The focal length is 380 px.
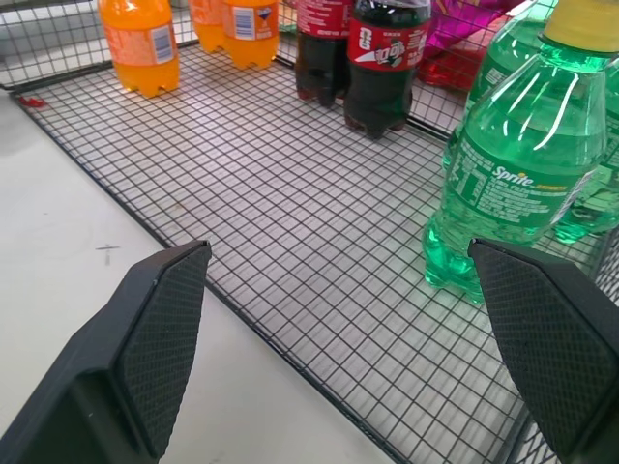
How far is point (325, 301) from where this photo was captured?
0.238 metres

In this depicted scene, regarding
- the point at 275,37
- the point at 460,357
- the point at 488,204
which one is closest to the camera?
the point at 488,204

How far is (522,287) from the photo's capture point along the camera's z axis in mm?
79

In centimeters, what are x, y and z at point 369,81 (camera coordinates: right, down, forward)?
(5.3, -12.2, 31.1)

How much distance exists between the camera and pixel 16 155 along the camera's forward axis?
1.046ft

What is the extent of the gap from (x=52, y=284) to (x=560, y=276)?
10.33 inches

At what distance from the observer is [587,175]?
17.2 centimetres

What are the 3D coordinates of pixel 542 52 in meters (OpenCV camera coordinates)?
(0.097, -0.074, 0.156)

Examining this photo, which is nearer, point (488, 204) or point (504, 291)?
point (504, 291)

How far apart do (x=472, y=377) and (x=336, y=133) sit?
0.805 ft

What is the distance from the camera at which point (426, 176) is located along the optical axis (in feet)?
1.091

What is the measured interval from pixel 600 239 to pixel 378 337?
20.0 centimetres

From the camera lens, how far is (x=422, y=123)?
1.265 feet

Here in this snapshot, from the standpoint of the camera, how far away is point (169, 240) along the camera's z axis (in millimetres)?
264

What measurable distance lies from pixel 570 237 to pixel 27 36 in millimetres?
562

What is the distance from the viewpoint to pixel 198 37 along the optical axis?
0.445 meters

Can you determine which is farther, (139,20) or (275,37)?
(275,37)

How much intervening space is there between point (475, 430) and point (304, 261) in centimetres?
13.6

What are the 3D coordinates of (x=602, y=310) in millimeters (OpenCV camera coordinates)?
(50, 14, 64)

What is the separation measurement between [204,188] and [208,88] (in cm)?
17.0

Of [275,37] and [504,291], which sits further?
[275,37]

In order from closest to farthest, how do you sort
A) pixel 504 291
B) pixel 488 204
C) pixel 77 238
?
pixel 504 291
pixel 488 204
pixel 77 238

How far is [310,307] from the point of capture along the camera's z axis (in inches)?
9.20
